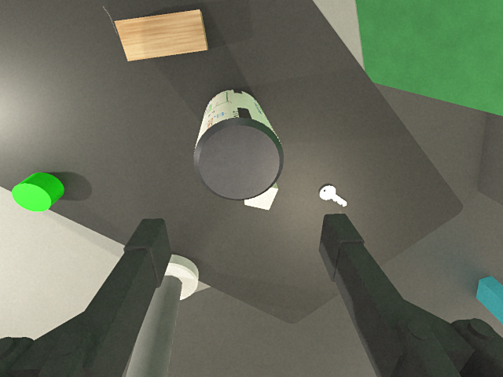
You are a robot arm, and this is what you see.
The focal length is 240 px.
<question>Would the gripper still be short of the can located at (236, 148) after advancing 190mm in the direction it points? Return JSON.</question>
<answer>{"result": false}</answer>
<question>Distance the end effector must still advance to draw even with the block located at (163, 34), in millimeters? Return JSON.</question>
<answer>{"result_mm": 166}</answer>
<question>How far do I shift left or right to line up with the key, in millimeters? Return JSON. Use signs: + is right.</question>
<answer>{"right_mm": 123}</answer>
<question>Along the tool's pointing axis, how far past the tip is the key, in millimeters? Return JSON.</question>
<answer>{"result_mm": 211}</answer>
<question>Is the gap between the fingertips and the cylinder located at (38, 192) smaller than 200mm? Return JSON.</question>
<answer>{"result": false}</answer>
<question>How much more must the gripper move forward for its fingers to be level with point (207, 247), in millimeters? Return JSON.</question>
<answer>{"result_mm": 208}</answer>
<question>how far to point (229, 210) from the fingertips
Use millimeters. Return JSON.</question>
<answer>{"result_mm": 238}</answer>
